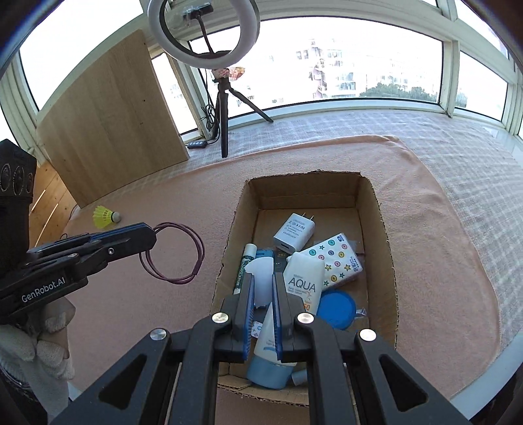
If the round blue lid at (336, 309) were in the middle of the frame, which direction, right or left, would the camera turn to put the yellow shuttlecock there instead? left
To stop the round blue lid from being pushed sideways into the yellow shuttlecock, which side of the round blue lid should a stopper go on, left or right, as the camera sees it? left
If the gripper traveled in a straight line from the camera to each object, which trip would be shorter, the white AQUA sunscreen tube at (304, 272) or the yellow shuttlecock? the white AQUA sunscreen tube
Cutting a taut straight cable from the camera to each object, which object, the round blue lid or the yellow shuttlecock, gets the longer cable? the yellow shuttlecock
